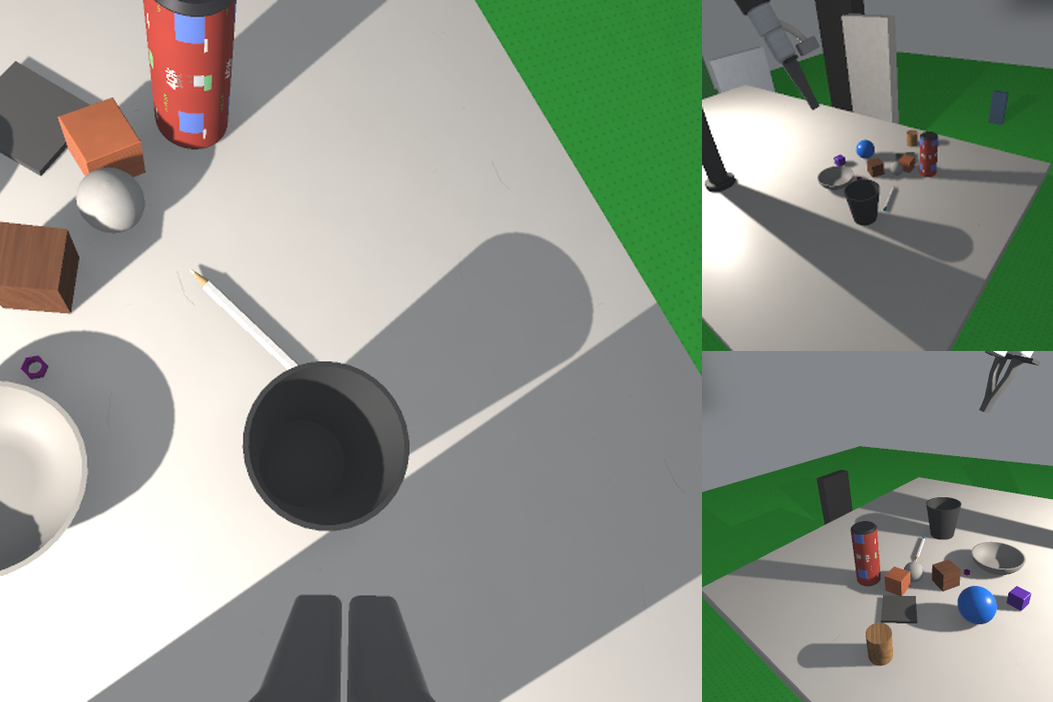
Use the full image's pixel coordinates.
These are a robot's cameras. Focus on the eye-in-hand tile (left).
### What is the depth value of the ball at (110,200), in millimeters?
396 mm

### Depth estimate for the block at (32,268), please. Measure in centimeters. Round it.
37 cm

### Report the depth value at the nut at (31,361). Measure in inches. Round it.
15 in

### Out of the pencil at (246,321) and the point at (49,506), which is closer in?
The point at (49,506)

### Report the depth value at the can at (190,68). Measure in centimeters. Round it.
38 cm

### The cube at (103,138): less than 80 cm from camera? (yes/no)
Yes

